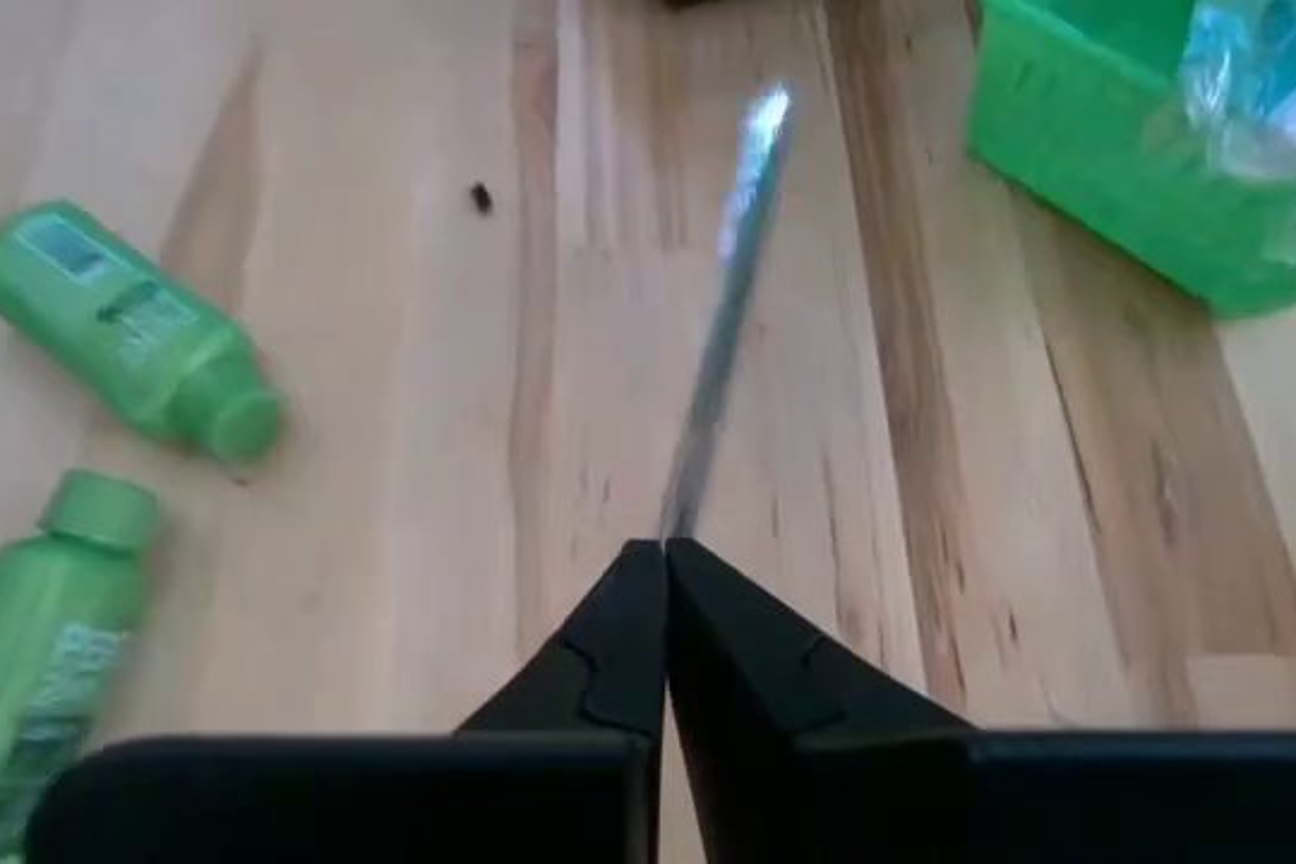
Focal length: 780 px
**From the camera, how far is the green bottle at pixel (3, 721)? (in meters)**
0.162

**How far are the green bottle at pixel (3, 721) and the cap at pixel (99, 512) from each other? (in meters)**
0.046

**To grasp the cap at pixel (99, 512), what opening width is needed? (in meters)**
0.015

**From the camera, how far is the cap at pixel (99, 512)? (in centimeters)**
18.1

